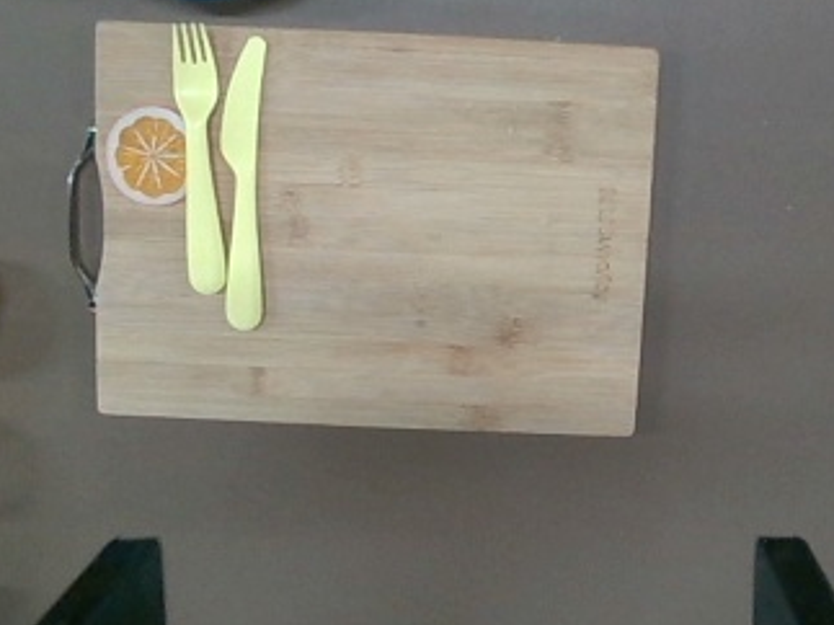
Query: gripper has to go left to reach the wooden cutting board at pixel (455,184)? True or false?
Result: True
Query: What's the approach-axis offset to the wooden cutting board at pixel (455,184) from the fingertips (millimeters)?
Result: 435 mm
